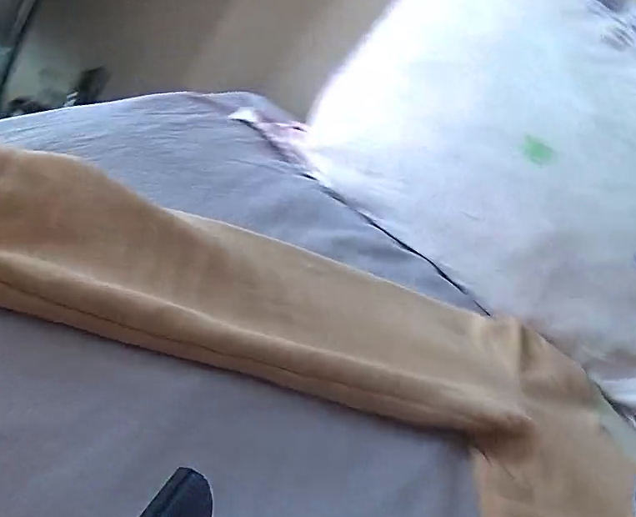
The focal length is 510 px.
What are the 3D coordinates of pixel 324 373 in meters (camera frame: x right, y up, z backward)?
(0.003, -0.053, -0.239)

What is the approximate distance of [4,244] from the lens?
0.645 ft

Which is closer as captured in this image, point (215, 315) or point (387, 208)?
point (215, 315)

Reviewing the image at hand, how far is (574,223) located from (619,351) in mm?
142

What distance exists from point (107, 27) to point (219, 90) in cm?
22.7

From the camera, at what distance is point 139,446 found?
16.5 centimetres

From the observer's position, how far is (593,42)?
42.4 cm

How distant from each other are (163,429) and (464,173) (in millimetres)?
340

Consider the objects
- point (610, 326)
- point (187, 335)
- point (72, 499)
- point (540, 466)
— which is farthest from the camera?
point (610, 326)

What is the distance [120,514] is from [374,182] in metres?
0.364

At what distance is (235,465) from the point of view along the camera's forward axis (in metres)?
0.182

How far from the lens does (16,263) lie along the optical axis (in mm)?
181

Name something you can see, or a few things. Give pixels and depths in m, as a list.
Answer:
- bed (9,406): 0.146 m
- pale floral pillow (593,180): 0.415 m

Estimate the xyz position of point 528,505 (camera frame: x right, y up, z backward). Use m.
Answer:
(0.114, -0.137, -0.245)

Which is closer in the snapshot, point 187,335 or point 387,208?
point 187,335

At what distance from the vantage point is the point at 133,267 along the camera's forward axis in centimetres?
23.5

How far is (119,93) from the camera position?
2.340 ft

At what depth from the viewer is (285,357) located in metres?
0.231
